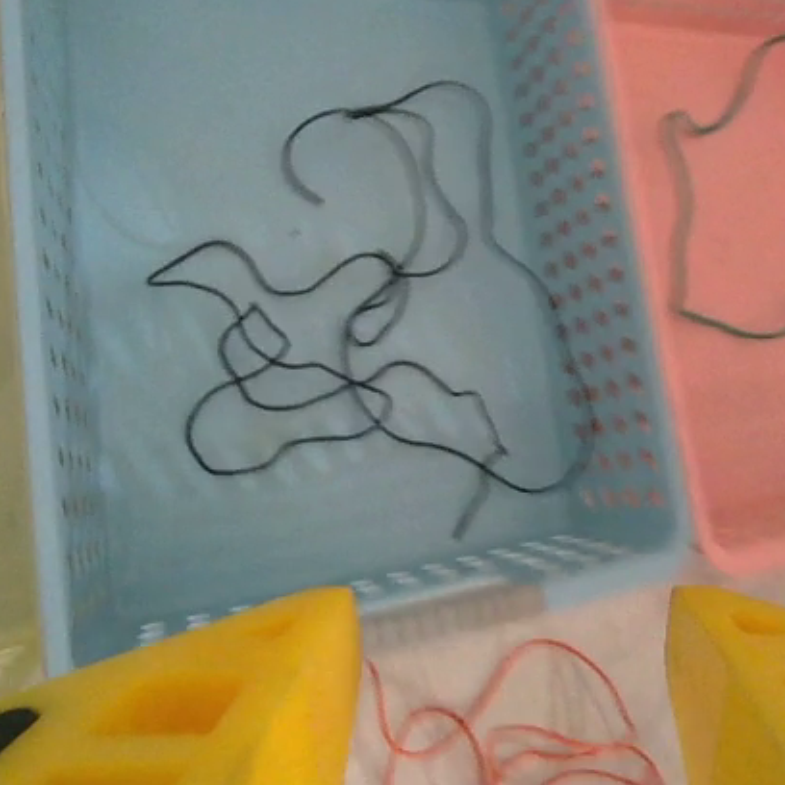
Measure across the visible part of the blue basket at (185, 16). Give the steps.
Real span ≈ 20.8 cm
Edge pixels: (18, 275), (624, 220)
Span in the image = sqrt((624 - 18)^2 + (275 - 220)^2) = 608 px
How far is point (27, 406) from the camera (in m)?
0.20
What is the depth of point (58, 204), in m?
0.26
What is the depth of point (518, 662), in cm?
33.0
